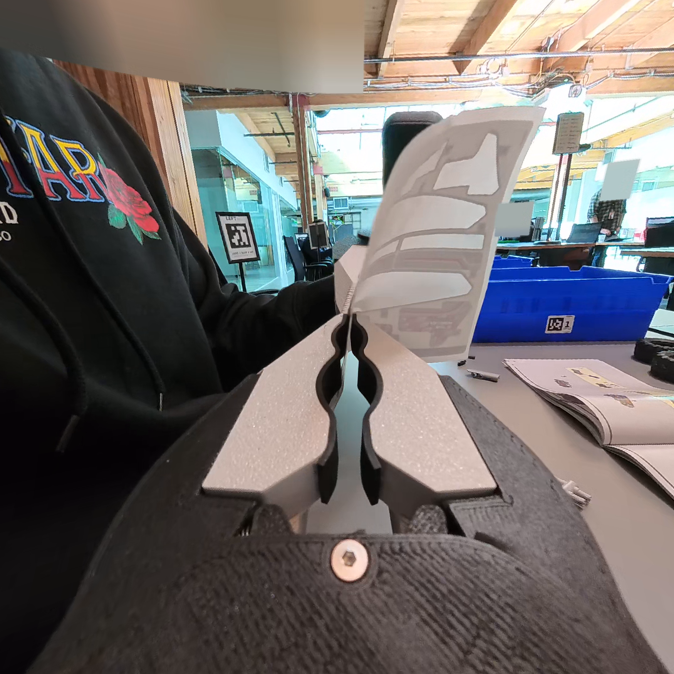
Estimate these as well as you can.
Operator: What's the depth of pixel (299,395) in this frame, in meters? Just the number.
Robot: 0.087
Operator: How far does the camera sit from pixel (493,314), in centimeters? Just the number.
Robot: 48.9
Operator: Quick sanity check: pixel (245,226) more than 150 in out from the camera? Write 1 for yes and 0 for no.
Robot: 0
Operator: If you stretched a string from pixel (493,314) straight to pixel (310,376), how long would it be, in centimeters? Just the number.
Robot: 47.6
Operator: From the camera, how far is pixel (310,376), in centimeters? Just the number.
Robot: 9.4
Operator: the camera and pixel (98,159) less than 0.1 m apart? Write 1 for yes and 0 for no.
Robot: 0
